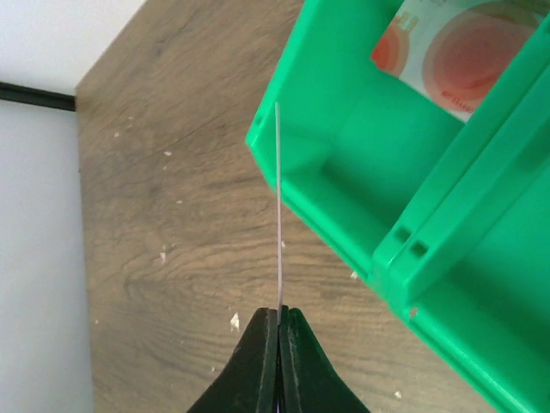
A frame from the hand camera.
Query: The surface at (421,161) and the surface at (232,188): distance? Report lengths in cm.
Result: Measured in 3D, the distance from the surface at (421,161) to the surface at (232,188) is 19.7 centimetres.
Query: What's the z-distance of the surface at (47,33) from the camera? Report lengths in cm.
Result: The surface at (47,33) has a depth from the camera of 54.7 centimetres.
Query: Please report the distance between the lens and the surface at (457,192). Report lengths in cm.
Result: The depth of the surface at (457,192) is 12.8 centimetres.
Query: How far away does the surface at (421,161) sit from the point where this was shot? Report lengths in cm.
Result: The depth at the surface at (421,161) is 21.2 centimetres.
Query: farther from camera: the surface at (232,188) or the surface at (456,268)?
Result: Given the surface at (232,188) and the surface at (456,268), the farther one from the lens is the surface at (232,188).
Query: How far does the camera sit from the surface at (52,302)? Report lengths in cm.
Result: Seen from the camera, the surface at (52,302) lies at a depth of 70.6 centimetres.
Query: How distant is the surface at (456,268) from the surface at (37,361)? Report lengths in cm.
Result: Taking depth into account, the surface at (37,361) and the surface at (456,268) are 80.7 centimetres apart.
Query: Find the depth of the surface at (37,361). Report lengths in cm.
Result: Measured from the camera, the surface at (37,361) is 67.5 centimetres away.
